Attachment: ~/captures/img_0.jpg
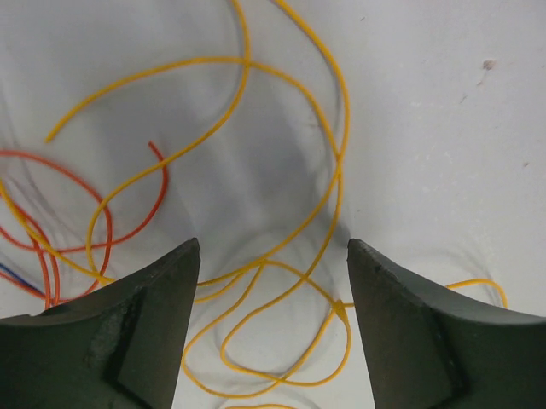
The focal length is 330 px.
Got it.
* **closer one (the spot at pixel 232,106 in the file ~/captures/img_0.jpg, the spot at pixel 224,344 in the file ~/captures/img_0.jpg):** the spot at pixel 232,106 in the file ~/captures/img_0.jpg
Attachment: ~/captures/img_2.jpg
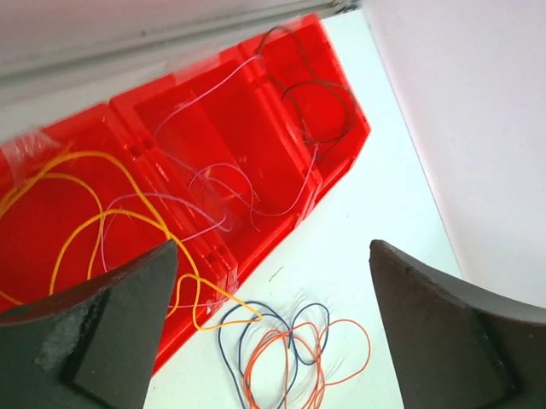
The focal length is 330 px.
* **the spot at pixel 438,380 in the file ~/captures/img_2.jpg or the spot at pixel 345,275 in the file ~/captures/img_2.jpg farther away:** the spot at pixel 345,275 in the file ~/captures/img_2.jpg
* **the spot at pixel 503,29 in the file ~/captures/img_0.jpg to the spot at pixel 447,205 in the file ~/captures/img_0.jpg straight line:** 7.1 cm
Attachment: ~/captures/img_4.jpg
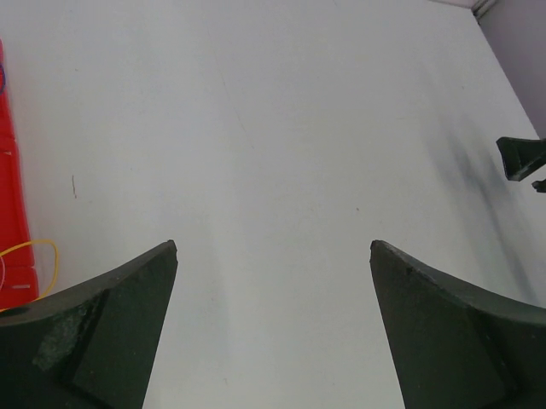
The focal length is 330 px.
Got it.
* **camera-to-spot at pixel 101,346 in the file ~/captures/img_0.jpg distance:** 6.6 cm
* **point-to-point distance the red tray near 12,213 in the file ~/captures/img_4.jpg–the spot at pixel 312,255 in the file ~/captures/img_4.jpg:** 29.6 cm
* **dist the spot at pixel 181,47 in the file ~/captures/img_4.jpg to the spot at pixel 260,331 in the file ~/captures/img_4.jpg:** 37.4 cm
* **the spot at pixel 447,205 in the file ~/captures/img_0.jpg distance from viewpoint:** 14.8 cm
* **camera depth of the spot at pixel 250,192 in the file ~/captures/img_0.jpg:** 14.4 cm
